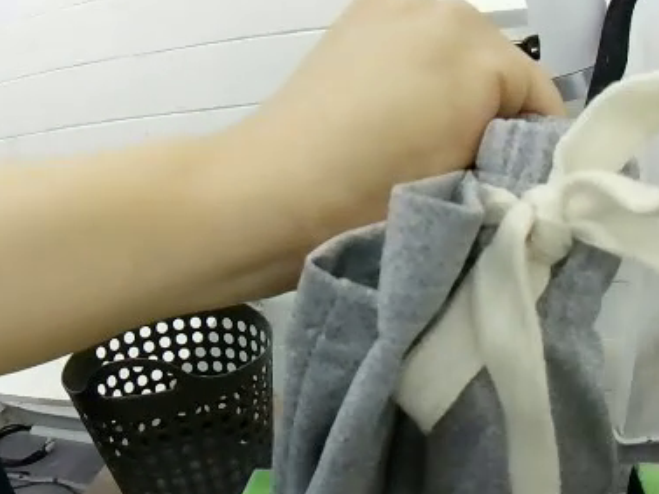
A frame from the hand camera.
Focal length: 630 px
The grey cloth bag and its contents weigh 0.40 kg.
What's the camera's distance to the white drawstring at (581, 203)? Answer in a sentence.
The scene depth at the white drawstring at (581, 203) is 0.4 feet.

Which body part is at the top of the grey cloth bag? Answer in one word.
Hand

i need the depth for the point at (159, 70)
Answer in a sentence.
The distance from the camera to the point at (159, 70) is 6.0 feet.

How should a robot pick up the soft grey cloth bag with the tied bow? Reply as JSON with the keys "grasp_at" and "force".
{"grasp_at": "gathered fabric near the top", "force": "gentle but firm"}

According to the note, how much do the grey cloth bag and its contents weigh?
The grey cloth bag and its contents weigh 0.40 kg.

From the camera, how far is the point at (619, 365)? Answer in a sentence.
The distance from the camera to the point at (619, 365) is 6.1 feet.

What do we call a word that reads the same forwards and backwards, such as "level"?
A word that reads the same in both directions is called a palindrome.

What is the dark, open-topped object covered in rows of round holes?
A black plastic basket

